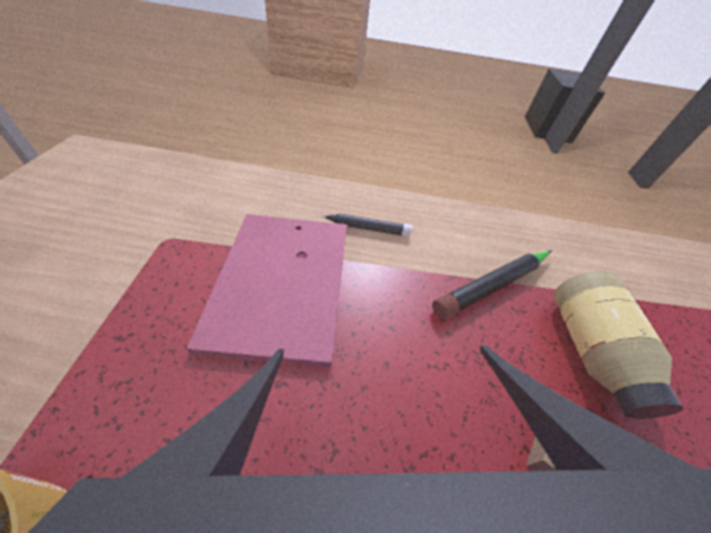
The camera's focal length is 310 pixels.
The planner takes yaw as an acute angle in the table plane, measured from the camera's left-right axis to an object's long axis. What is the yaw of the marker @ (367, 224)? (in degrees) about 8 degrees
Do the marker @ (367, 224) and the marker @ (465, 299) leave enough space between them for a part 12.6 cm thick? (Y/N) N
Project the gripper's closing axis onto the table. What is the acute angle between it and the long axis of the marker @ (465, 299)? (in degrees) about 30 degrees
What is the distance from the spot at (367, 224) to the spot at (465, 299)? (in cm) about 11.7 cm
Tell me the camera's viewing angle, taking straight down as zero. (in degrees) about 41 degrees
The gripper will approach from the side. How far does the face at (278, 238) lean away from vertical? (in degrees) about 90 degrees
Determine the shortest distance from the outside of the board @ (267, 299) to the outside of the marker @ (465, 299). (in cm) about 7.5 cm
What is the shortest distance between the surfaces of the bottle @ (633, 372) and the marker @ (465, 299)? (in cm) about 2.7 cm
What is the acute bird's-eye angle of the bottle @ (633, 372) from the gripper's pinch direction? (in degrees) about 87 degrees
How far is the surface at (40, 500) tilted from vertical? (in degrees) about 1 degree
